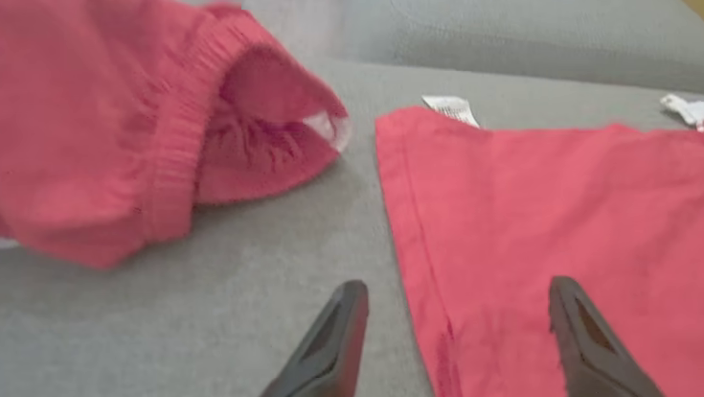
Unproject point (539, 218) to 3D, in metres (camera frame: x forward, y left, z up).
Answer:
(0.245, -0.102, -0.010)

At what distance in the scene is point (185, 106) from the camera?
211 millimetres

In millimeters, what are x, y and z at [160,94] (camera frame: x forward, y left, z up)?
(210, 74, 40)

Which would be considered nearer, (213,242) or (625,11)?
(213,242)

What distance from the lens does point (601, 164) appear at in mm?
274

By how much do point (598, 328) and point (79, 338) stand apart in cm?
18.8

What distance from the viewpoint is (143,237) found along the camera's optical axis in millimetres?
207

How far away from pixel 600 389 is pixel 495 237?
168 mm

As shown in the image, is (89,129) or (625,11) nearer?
(89,129)

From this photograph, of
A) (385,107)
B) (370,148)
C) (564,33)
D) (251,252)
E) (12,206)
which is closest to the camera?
(12,206)

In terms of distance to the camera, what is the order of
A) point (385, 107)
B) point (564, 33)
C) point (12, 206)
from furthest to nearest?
point (564, 33), point (385, 107), point (12, 206)

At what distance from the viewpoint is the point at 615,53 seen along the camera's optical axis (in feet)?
1.895

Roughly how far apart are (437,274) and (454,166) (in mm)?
82

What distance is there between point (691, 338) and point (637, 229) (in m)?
0.072

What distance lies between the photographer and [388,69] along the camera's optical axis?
392mm

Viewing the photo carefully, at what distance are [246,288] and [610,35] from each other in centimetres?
59.7

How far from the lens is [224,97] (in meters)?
0.233

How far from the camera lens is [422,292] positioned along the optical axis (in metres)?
0.203

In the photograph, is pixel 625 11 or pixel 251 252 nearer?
pixel 251 252

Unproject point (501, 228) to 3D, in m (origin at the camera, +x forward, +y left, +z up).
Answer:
(0.237, -0.078, -0.015)

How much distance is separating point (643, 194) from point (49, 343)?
0.993 feet

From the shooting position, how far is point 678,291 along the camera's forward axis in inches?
8.06

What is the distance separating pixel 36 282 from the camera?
0.212 meters
